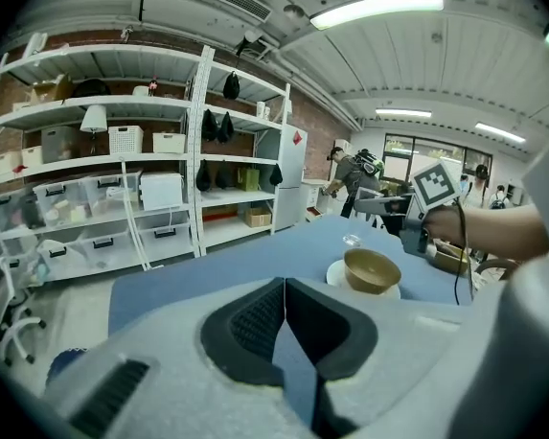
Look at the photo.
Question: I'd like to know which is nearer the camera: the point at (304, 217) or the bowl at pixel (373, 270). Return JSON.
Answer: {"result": "bowl at pixel (373, 270)"}

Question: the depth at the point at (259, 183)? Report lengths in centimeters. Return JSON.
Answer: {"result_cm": 207.2}

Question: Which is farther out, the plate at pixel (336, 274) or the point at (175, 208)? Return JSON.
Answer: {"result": "point at (175, 208)"}

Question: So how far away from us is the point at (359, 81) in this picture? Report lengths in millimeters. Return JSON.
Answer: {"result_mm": 1780}

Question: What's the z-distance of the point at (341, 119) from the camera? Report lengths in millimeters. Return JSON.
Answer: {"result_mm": 3184}

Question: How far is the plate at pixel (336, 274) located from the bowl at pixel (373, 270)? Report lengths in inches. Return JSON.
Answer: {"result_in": 3.7}

